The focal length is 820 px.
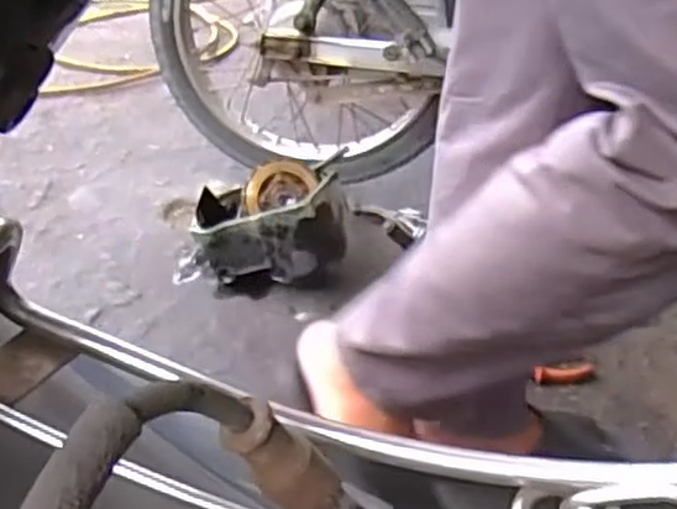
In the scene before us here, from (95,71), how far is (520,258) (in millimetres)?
1571

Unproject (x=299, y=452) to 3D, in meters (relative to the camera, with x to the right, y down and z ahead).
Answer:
(-0.009, 0.047, 0.196)

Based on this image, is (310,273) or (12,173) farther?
(12,173)

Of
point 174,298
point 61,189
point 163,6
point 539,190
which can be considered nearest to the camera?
point 539,190

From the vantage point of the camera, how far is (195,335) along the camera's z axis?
1.118 metres

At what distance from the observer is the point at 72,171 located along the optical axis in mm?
1513

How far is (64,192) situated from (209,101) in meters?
0.312

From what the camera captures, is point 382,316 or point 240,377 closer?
point 382,316

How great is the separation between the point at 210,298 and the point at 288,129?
1.595ft

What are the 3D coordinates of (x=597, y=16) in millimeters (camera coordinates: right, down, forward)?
(170, -157, 548)

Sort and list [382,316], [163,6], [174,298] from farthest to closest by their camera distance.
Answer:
[163,6], [174,298], [382,316]

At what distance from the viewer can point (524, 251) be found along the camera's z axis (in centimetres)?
62.2

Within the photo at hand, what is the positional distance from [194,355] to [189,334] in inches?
1.67

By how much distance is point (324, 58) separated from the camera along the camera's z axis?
1.247 m

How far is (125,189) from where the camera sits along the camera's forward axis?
4.836 ft

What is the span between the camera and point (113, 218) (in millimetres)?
1372

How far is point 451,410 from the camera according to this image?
2.828ft

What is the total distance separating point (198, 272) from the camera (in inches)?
49.79

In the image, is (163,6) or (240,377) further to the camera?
(163,6)

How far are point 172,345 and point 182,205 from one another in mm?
399

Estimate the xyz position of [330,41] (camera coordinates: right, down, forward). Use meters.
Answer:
(-0.013, -0.325, 1.236)

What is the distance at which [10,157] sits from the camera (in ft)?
4.950

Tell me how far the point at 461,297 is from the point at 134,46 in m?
1.890
